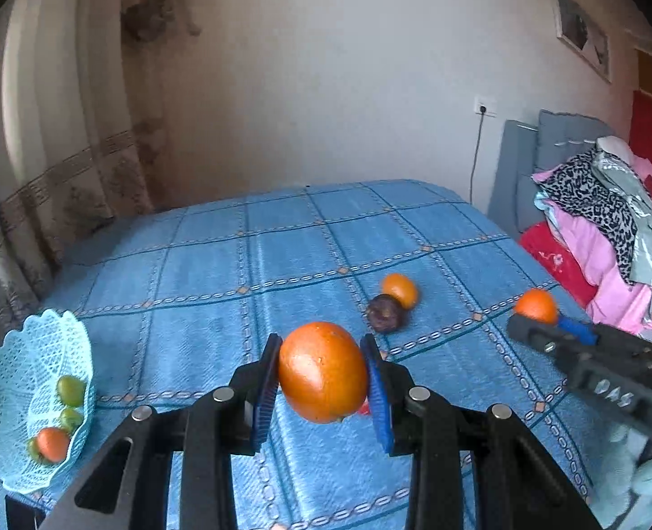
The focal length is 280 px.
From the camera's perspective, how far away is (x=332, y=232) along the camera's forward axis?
421mm

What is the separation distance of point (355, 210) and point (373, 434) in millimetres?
370

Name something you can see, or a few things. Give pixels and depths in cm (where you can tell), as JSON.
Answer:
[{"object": "smooth glossy orange fruit", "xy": [322, 372], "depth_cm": 9.0}, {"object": "dark purple round fruit", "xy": [385, 314], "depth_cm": 26.7}, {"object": "small orange citrus", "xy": [400, 289], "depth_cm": 28.8}, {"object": "light-blue lattice plastic basket", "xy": [12, 370]}, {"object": "blue checked bedspread", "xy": [214, 271], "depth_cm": 34.5}]

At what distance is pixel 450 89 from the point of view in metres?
1.050

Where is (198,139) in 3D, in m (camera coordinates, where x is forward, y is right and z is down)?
(0.963, -0.515, -0.513)

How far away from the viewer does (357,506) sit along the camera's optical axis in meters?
0.142

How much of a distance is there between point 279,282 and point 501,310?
0.272 metres

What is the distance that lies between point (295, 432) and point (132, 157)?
2.615 feet

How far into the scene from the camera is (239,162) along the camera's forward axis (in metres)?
1.069

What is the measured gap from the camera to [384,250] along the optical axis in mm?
380

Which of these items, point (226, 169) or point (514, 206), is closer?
point (226, 169)

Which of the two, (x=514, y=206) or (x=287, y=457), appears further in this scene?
(x=514, y=206)

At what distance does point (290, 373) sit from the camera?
0.307ft

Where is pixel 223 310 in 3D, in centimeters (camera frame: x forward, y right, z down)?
(29.3, -11.5, 5.1)

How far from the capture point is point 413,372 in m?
0.235

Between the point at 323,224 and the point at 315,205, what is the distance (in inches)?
3.02

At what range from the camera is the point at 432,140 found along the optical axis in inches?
46.97

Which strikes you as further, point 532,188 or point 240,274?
point 532,188
